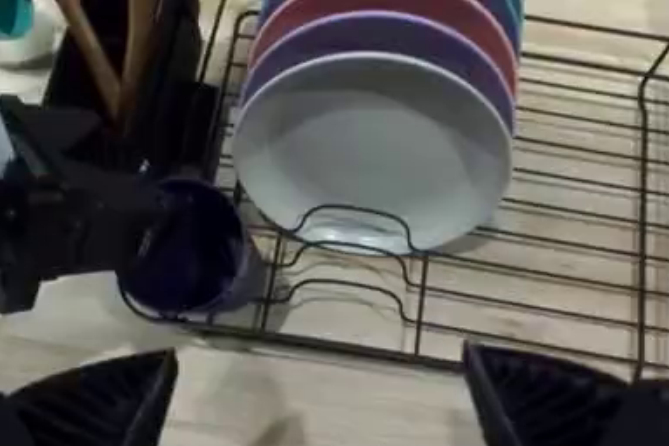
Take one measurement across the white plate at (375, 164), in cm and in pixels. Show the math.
True span ≈ 17.1 cm
Edge pixels: (233, 147), (510, 158)
Apparent span = √((510 - 233)² + (158 - 147)²) = 277 px
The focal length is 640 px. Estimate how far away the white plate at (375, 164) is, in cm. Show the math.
Depth = focal length · true span / apparent span = 640 · 17.1 / 277 = 39.5 cm
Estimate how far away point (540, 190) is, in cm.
50.1
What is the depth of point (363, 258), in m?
0.480
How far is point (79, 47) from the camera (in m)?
0.385
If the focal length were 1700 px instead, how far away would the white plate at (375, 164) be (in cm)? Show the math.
Depth = focal length · true span / apparent span = 1700 · 17.1 / 277 = 104.9 cm
